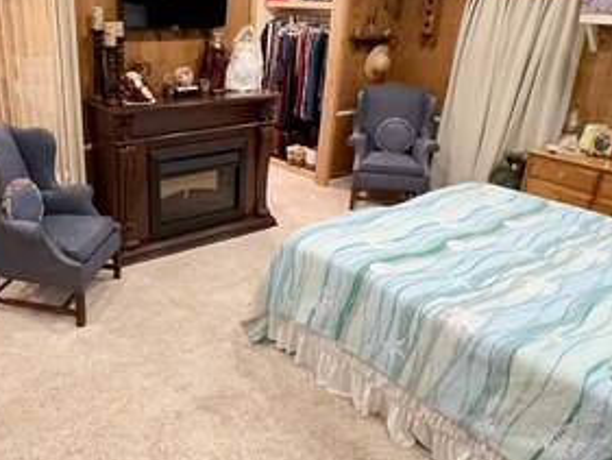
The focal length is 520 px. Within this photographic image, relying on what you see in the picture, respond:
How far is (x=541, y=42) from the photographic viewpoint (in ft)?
14.2

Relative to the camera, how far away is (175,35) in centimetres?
397

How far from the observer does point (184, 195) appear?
391 cm

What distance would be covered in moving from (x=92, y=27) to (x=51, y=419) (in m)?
2.62

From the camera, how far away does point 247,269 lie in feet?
12.1

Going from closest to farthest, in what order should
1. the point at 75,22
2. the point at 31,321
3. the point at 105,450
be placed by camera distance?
the point at 105,450
the point at 31,321
the point at 75,22

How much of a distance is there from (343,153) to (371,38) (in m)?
1.17

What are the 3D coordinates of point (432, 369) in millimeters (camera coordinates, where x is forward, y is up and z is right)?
(2198, -546, 457)

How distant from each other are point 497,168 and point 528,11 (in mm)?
1229

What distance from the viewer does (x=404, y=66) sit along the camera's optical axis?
5516 mm

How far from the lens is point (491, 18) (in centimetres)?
459

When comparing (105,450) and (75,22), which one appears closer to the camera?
(105,450)

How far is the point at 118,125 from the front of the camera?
131 inches

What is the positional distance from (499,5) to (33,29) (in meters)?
3.62

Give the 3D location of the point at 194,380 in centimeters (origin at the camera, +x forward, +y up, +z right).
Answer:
(253, -74, -58)

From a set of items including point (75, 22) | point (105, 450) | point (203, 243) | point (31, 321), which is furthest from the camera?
point (203, 243)

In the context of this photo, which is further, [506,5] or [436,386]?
[506,5]

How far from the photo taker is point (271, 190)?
5.26 m

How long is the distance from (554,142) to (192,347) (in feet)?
10.7

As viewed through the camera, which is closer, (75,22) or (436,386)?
(436,386)

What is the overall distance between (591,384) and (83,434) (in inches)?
74.5

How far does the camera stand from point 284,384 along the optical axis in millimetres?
2596

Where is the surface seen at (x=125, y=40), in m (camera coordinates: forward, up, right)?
(3.67, 1.42, -1.39)
